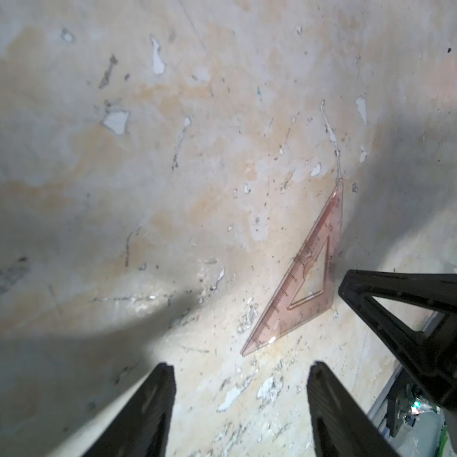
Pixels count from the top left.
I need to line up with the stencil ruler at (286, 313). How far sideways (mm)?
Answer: Approximately 25 mm right.
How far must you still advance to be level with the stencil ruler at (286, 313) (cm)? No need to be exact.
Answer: Around 6 cm to go.
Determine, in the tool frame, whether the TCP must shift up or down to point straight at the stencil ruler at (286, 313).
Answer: You'd move down.
